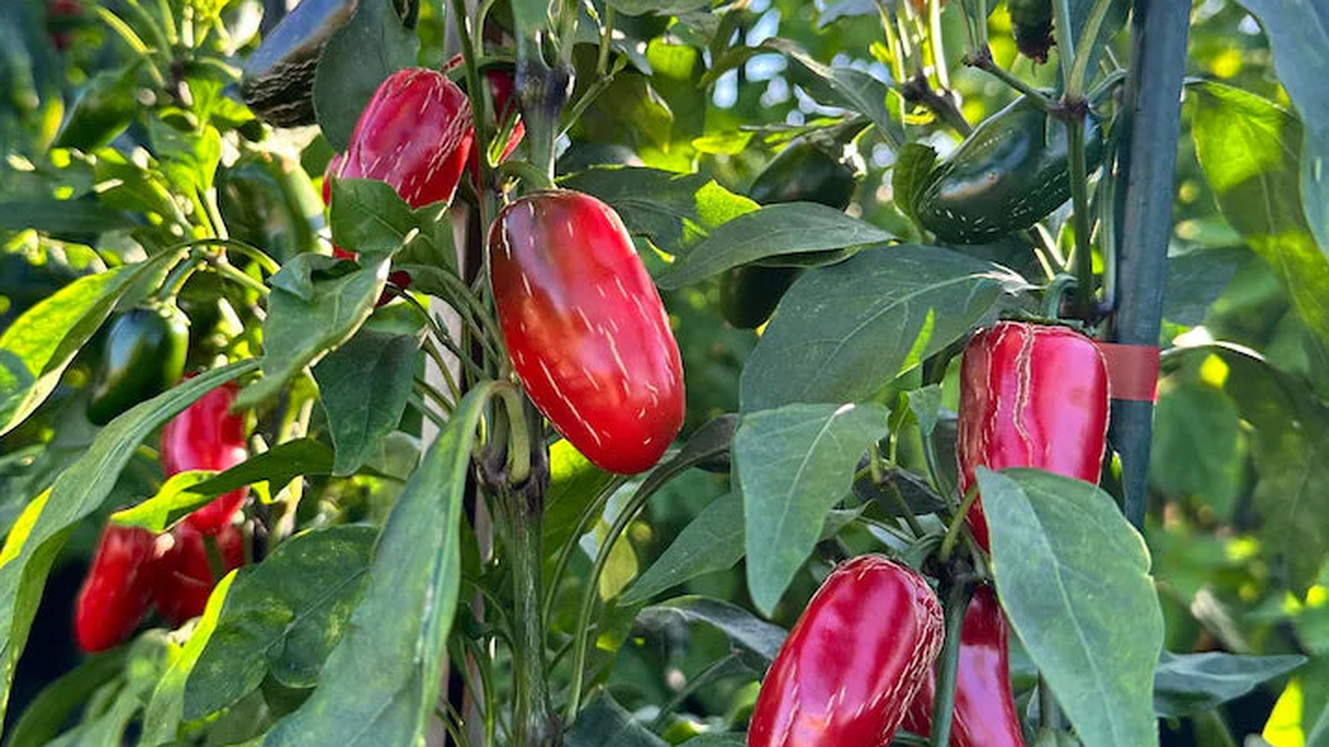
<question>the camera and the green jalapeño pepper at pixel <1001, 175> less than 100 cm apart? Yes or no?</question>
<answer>Yes.</answer>
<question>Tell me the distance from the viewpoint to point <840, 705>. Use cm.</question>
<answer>~48.8 cm.</answer>
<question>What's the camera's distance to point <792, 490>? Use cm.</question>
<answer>~43.3 cm.</answer>
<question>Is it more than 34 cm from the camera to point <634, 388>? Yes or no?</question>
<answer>Yes.</answer>
